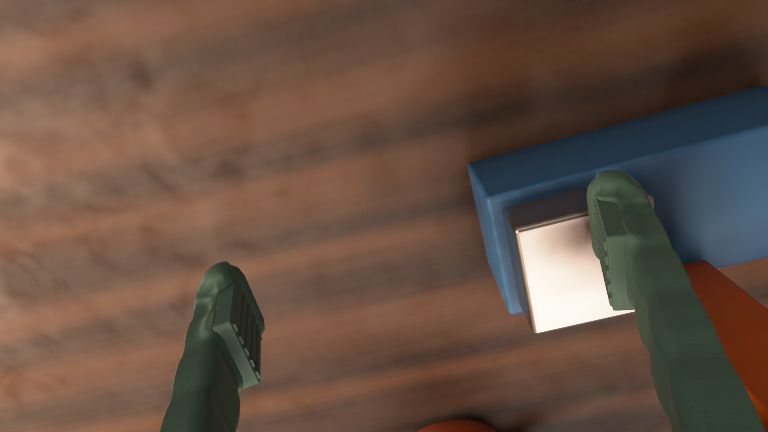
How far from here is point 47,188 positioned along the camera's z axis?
0.780ft

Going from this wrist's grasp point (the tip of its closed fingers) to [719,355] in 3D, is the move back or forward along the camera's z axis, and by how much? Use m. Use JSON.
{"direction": "back", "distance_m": 0.089}

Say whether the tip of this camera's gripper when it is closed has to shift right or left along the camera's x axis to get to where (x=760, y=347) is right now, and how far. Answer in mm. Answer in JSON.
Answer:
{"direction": "right", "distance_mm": 111}

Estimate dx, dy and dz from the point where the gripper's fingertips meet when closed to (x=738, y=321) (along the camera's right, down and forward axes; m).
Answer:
(0.113, 0.022, -0.011)

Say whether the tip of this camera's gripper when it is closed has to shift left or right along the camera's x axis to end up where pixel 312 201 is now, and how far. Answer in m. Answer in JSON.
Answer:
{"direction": "left", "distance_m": 0.048}

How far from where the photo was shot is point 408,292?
26.4cm

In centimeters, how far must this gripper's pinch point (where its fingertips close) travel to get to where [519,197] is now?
5.0

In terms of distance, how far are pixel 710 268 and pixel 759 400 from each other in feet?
0.226

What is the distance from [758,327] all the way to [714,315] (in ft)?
0.042

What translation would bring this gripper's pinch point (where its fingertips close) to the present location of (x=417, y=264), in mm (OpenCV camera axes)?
(7, 12, 81)

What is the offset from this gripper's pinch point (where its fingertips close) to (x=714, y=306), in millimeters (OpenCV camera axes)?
(111, 19, -1)

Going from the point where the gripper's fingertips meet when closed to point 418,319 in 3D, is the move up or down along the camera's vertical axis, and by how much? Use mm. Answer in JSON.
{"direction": "down", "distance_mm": 45}

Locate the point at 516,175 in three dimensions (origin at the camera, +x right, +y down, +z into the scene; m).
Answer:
(0.056, -0.017, 0.201)

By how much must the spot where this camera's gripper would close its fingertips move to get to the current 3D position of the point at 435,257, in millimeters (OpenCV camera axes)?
(17, 8, 79)

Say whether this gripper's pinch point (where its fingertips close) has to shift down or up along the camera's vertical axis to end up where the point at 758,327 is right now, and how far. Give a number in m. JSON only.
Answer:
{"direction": "down", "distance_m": 0.023}

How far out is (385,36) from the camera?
20.9 centimetres

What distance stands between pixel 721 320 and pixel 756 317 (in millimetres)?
11

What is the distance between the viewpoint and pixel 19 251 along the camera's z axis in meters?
0.252

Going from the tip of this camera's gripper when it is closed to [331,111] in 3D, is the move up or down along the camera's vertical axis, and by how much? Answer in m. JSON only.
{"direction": "up", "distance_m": 0.064}

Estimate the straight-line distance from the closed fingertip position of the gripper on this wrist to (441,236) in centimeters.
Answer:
7.6
